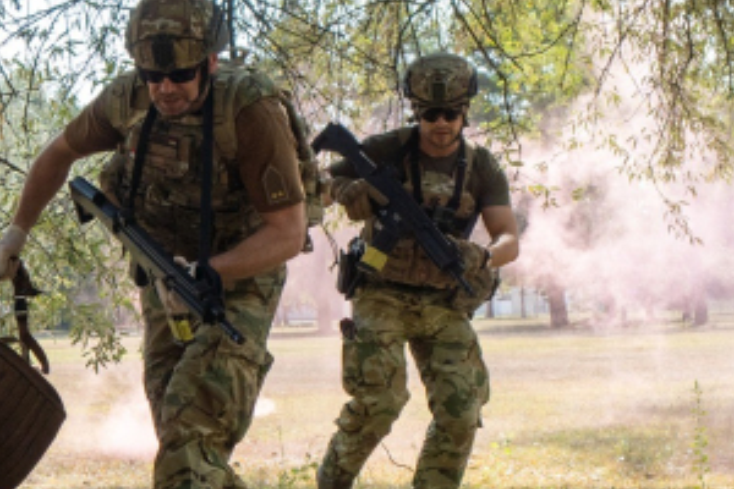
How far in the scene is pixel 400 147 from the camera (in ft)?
20.1

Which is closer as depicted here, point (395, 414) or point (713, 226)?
point (395, 414)

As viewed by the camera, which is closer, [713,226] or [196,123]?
[196,123]

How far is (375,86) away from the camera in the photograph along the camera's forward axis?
7.18m

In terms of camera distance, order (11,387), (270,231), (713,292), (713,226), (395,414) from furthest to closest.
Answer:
(713,292), (713,226), (395,414), (270,231), (11,387)

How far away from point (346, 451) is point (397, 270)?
905mm

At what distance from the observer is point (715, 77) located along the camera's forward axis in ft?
23.9

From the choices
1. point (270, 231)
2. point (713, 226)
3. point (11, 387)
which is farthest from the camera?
point (713, 226)

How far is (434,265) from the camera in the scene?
19.5 ft

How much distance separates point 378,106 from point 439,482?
2.83 metres

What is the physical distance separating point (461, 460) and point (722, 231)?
38.2 m

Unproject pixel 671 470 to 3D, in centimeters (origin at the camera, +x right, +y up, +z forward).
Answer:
(256, -191, 1060)

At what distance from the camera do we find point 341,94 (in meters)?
7.18

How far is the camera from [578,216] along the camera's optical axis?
125 ft

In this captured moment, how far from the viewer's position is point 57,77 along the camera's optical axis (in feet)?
21.2

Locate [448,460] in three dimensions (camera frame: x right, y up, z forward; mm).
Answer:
(386, -1023, 5931)

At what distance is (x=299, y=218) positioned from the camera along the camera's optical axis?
448 centimetres

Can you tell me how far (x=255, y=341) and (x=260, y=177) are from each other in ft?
1.91

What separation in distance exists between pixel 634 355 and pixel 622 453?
17.6 meters

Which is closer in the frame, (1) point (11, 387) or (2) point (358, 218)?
(1) point (11, 387)

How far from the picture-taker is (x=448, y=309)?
602 cm

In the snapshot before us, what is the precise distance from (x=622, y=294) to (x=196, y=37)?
142 feet

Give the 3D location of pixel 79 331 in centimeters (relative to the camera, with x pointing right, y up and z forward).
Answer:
(-175, -53, 768)
